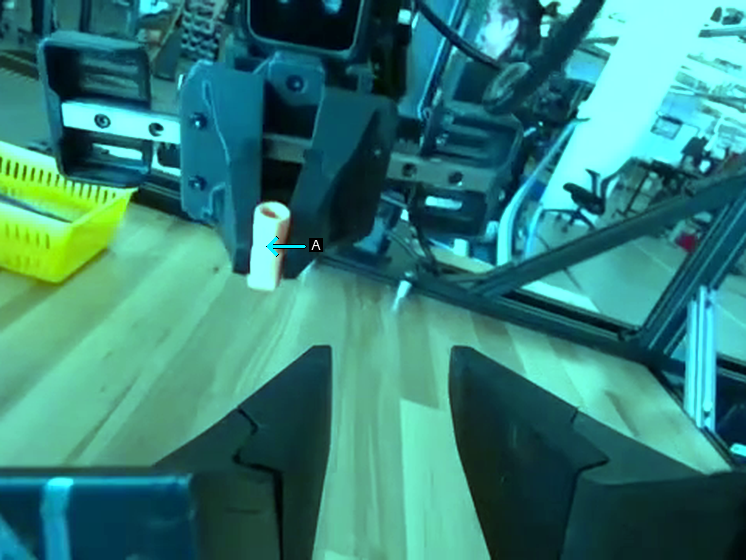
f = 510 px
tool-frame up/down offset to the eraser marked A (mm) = up 13
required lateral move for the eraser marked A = left
